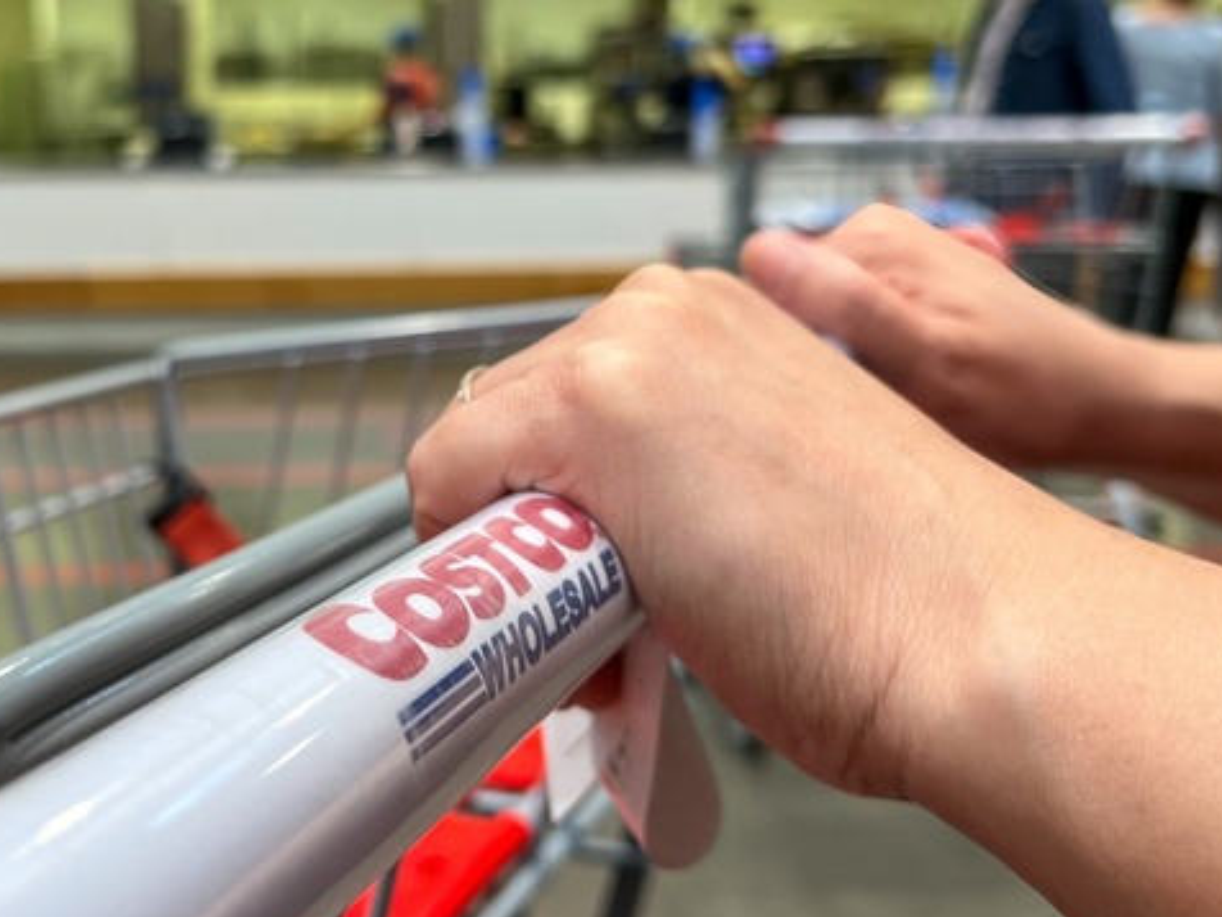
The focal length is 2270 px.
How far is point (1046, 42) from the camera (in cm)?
396.5
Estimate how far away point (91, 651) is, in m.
1.240
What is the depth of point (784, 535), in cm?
129.6
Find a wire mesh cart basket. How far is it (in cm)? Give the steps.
Position in the image: (979, 188)
Edges: (732, 163), (1153, 214)
Size in pixels = sqrt((1153 - 732)^2 + (214 - 163)^2) = 424 px
Actual size: about 65.0 cm
Depth = focal length * actual size / size in pixels = 2270 * 65.0 / 424 = 348.0 cm
